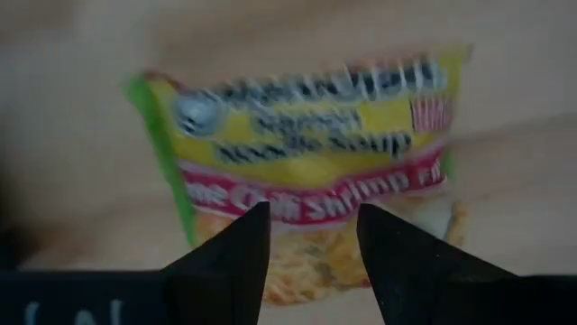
Is it more than 2.7 inches from the camera to the surface at (153, 200)?
1. No
2. Yes
Answer:
2
Find out if the surface at (471, 32) is farther than 2 inches from the camera
1. Yes
2. No
Answer:
1
Which sits further from the lens, the surface at (158, 255) or the green-edged yellow packet at (311, 171)?
1. the green-edged yellow packet at (311, 171)
2. the surface at (158, 255)
Answer:
2
Estimate the distance between the camera and the surface at (297, 69).
1. 5 inches
2. 9 inches
Answer:
1
Which is more close to camera, the surface at (146, 19) or the surface at (251, 294)?
1. the surface at (146, 19)
2. the surface at (251, 294)
Answer:
2
What distance is the surface at (360, 294) from the camera at?
1. 4 inches
2. 6 inches
Answer:
2
Estimate how far the green-edged yellow packet at (311, 171) lies from the surface at (471, 32) in the physical scene.
1. 7 inches
2. 2 inches
3. 4 inches
4. 1 inch
Answer:
3
